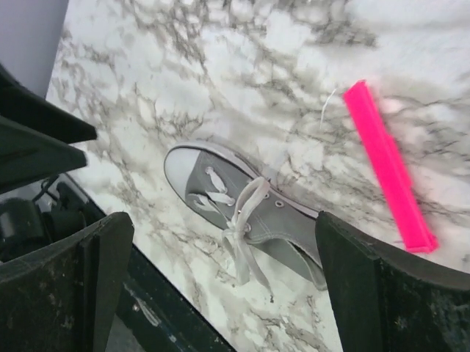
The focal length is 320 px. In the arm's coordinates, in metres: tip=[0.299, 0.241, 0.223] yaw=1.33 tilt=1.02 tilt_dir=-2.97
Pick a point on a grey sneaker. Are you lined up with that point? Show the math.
Grey sneaker: at (263, 220)
Where the gripper would land if it went straight down: (339, 199)
Error right in the image ≈ -0.057 m
Error up in the image ≈ -0.018 m
Image right, in the arm's axes = (cos(yaw), sin(yaw)) = (cos(1.33), sin(1.33)) = (0.238, 0.971)
Image up, in the arm's axes = (-sin(yaw), cos(yaw)) = (-0.971, 0.238)
Move = error right × image right + error up × image up = -0.057 × (0.238, 0.971) + (-0.018) × (-0.971, 0.238) = (0.004, -0.060) m
Target = tip + move = (0.299, 0.241) + (0.004, -0.060) = (0.303, 0.181) m
Length of the move = √(0.004² + (-0.060)²) = 0.060 m
Lined up (within 0.02 m)? 0.060 ≥ 0.02, so no
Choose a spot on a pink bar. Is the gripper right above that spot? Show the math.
Pink bar: at (382, 150)
Where the gripper would land if it went straight down: (339, 199)
Error right in the image ≈ 0.044 m
Error up in the image ≈ 0.045 m
Image right, in the arm's axes = (cos(yaw), sin(yaw)) = (cos(1.33), sin(1.33)) = (0.238, 0.971)
Image up, in the arm's axes = (-sin(yaw), cos(yaw)) = (-0.971, 0.238)
Move = error right × image right + error up × image up = 0.044 × (0.238, 0.971) + 0.045 × (-0.971, 0.238) = (-0.033, 0.053) m
Target = tip + move = (0.299, 0.241) + (-0.033, 0.053) = (0.266, 0.294) m
Length of the move = √((-0.033)² + 0.053²) = 0.062 m
Lined up (within 0.02 m)? 0.062 ≥ 0.02, so no
